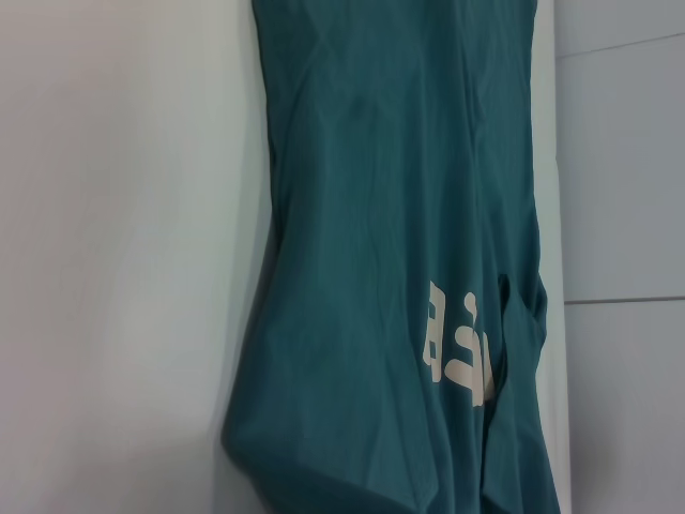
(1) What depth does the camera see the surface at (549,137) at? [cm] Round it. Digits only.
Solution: 88
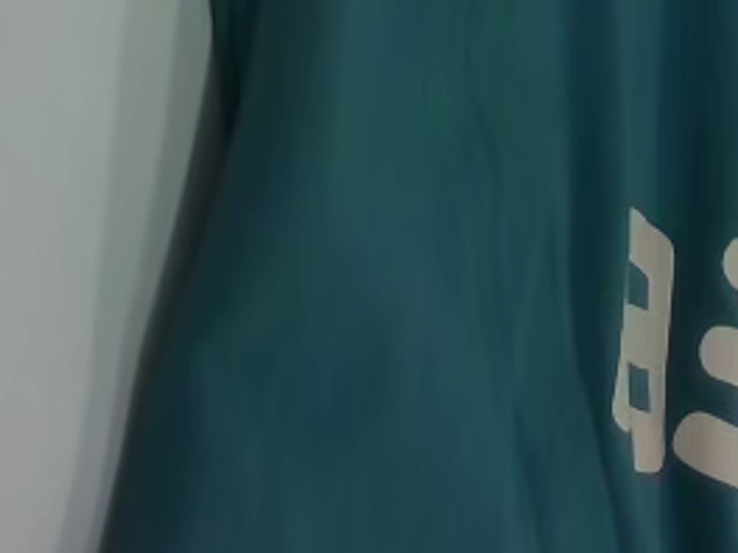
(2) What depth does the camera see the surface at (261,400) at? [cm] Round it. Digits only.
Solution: 20
